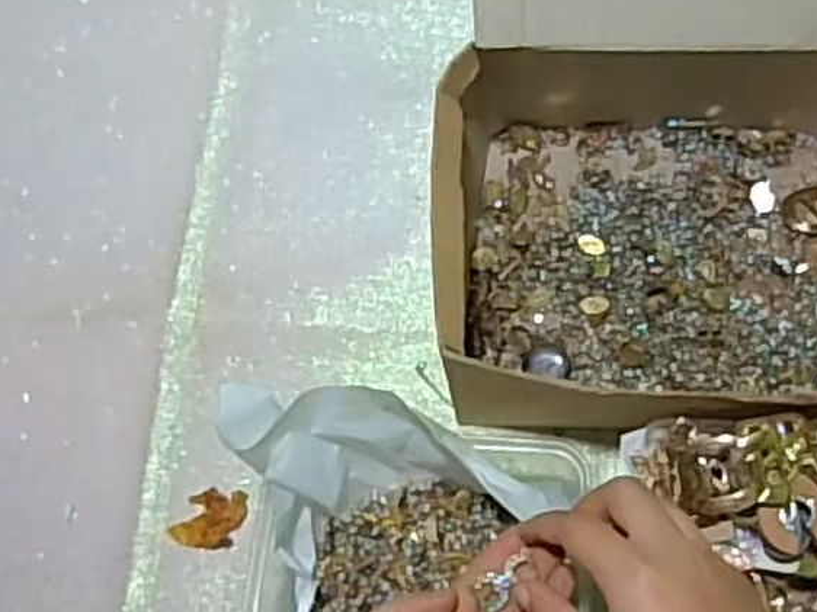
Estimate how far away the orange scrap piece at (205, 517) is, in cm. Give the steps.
Endpoints: (170, 525), (243, 525)
True size ~ 4.1 cm
Size in the image = 243 - 170 = 73 px
Focal length ~ 970 px
Distance from the camera = focal length * true size / size in the image = 970 * 4.1 / 73 = 54.5 cm
